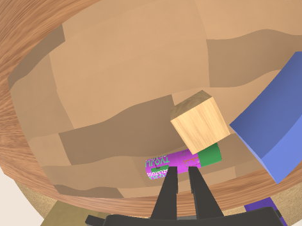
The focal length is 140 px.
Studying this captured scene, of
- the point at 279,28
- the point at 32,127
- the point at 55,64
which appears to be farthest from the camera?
the point at 32,127

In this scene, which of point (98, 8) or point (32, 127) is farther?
point (32, 127)

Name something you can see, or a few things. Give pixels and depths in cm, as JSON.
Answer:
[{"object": "cube", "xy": [199, 122], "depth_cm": 8.9}, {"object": "battery", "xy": [182, 161], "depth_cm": 11.5}, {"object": "block", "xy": [292, 111], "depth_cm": 5.9}]

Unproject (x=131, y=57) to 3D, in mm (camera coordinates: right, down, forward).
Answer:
(-17, -48, 113)

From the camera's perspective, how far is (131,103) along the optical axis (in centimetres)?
12.6

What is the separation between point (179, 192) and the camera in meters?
0.15

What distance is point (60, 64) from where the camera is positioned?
0.12 m

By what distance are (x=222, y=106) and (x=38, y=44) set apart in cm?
22.2

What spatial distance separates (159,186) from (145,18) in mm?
177

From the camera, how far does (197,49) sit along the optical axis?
0.10 metres

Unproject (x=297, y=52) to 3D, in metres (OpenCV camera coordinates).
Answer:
(0.153, -0.068, 0.078)

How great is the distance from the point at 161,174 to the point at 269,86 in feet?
0.44

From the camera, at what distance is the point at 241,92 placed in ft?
0.35

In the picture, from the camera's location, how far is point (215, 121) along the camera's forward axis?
8.7 cm

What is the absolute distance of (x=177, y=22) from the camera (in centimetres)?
9.9

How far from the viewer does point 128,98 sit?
0.12 m

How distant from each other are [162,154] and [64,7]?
0.658ft
